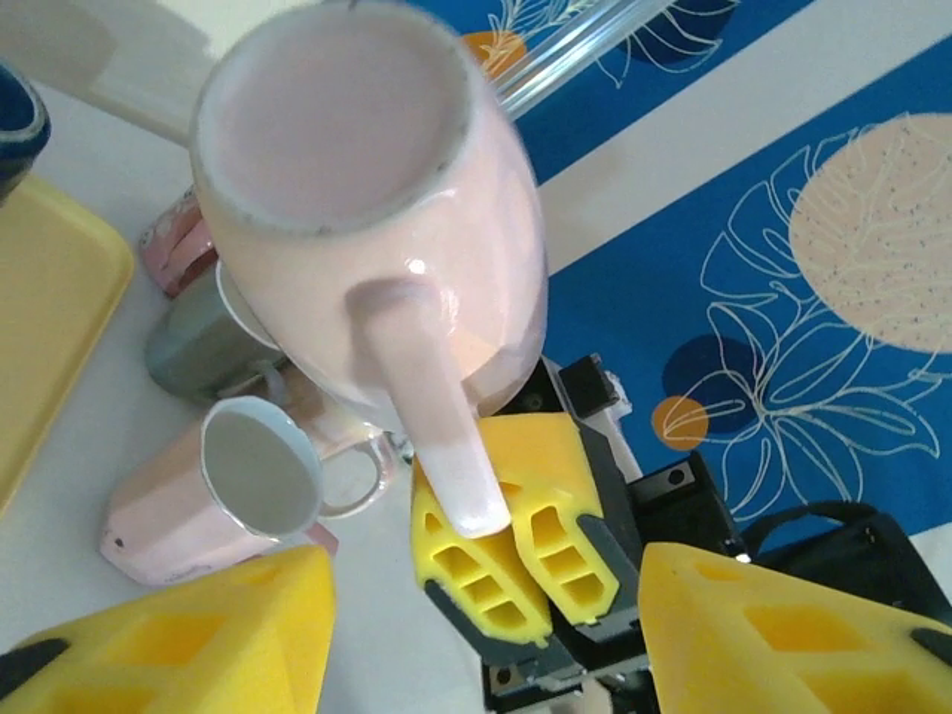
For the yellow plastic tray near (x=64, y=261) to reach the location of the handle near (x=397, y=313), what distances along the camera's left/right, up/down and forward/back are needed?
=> right: 27.1 centimetres, then down: 5.8 centimetres, then back: 29.0 centimetres
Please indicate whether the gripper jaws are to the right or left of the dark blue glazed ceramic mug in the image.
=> right
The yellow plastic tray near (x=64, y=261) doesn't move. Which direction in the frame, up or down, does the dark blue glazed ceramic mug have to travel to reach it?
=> down
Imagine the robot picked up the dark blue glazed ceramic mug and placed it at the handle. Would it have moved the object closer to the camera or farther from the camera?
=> closer
